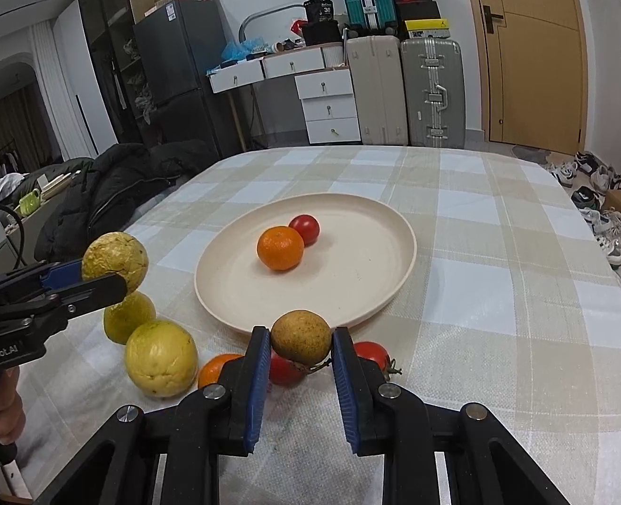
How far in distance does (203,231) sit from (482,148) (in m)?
2.511

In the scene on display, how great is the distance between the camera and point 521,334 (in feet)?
0.540

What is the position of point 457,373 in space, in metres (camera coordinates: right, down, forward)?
(0.095, 0.076, 0.156)

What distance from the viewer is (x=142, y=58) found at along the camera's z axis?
2.025 meters

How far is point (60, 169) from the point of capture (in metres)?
1.409

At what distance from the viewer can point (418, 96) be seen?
5.249 feet

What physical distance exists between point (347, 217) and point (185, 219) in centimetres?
25.7

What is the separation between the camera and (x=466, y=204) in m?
0.317

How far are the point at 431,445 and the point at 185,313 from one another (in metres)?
0.242

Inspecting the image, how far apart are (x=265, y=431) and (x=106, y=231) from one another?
80.7 centimetres

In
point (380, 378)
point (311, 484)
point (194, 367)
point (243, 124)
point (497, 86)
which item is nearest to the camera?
point (380, 378)

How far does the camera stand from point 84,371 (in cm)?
19.8

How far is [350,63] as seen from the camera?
5.291 feet

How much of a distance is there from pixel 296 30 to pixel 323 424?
8.360 ft

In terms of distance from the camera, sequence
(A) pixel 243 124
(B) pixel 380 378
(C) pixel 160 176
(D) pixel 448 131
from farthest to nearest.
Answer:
(A) pixel 243 124
(D) pixel 448 131
(C) pixel 160 176
(B) pixel 380 378

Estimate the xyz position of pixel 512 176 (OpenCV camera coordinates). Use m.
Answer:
(0.322, -0.125, 0.371)

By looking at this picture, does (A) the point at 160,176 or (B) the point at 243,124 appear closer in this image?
(A) the point at 160,176

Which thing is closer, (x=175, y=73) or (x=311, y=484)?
(x=311, y=484)

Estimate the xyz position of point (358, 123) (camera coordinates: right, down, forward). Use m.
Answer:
(0.348, -0.926, 1.917)

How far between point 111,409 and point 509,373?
292 mm

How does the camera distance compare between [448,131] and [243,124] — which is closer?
[448,131]

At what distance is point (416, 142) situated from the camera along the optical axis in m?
1.832

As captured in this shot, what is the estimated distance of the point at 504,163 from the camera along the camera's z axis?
414 millimetres
